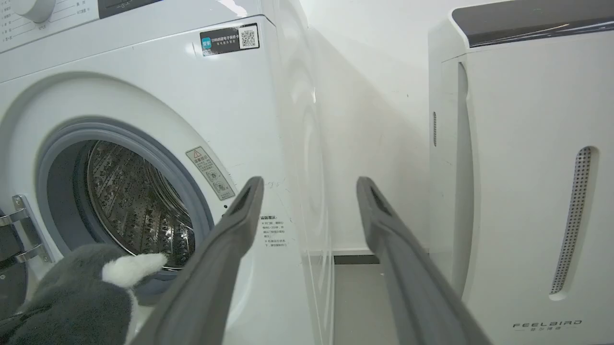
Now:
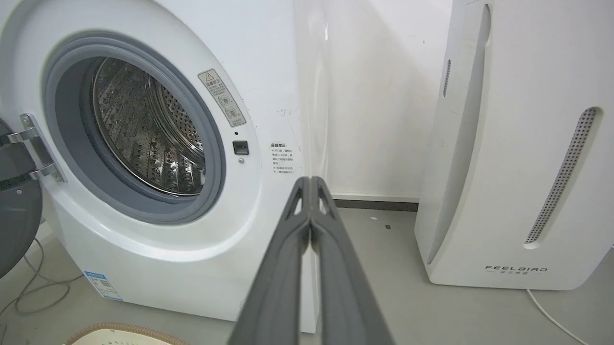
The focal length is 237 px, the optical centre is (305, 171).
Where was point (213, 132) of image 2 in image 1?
[202, 206]
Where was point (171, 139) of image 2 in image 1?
[168, 205]
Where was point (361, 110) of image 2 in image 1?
[356, 163]
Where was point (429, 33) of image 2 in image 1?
[411, 88]
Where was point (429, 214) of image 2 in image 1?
[442, 264]
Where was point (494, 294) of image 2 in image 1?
out of view
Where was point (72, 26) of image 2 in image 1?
[66, 113]
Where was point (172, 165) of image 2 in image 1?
[168, 232]
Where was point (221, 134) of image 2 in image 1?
[210, 208]
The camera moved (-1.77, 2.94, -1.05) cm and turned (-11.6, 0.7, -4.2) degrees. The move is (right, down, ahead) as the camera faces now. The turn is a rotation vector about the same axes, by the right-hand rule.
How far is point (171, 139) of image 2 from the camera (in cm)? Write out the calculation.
Match in image 1: (168, 205)
Lens distortion: small
Corrected for the turn = (168, 205) rotated by (11.6, -0.7, 4.2) degrees = (164, 147)
Disparity in y = 147 − 139 = 8 px, too small to triangulate
Estimated depth ≈ 73.9 cm
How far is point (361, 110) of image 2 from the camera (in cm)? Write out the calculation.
Match in image 1: (356, 163)
Lens distortion: small
Corrected for the turn = (356, 163) rotated by (11.6, -0.7, 4.2) degrees = (357, 118)
Disparity in y = 118 − 110 = 8 px, too small to triangulate
Estimated depth ≈ 79.3 cm
